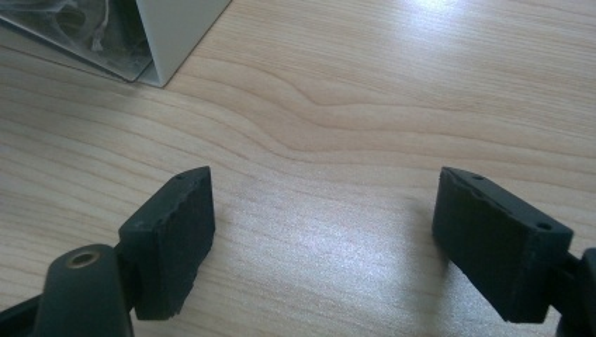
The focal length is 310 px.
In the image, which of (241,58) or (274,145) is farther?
(241,58)

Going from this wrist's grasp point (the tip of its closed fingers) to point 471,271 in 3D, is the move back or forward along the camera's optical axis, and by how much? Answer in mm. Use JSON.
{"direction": "back", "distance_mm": 36}

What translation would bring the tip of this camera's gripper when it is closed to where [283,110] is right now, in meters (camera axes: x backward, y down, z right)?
(-0.018, -0.031, -0.015)

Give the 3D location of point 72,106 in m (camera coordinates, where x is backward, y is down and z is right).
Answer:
(-0.132, -0.027, -0.098)

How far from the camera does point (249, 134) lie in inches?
4.91

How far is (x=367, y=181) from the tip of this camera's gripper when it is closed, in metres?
0.02

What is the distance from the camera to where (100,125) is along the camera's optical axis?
127mm

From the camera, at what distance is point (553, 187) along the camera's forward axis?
113 mm

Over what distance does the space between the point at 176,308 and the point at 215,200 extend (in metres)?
0.05

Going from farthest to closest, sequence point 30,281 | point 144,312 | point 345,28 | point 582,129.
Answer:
1. point 345,28
2. point 582,129
3. point 30,281
4. point 144,312

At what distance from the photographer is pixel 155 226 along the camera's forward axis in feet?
0.20

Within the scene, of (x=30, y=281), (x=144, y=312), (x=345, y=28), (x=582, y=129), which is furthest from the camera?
(x=345, y=28)

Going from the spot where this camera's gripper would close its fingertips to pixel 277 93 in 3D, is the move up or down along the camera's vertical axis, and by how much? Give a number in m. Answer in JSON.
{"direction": "up", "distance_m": 0.039}

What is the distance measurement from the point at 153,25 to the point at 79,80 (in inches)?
1.98

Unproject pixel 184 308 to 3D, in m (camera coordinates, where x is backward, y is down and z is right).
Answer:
(-0.094, 0.043, -0.035)

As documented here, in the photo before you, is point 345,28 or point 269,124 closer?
point 269,124

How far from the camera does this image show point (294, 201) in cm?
11.1

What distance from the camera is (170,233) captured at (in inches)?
2.56

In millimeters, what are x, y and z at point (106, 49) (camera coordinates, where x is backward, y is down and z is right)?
(-117, -46, -74)

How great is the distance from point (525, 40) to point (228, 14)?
0.15 meters

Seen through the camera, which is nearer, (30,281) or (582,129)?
(30,281)

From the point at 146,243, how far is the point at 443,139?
112mm

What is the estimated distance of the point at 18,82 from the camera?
0.14 meters

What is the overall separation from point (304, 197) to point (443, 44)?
0.350ft

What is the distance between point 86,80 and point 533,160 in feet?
0.64

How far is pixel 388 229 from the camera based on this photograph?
106 millimetres

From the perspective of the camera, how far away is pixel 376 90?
13.5 centimetres
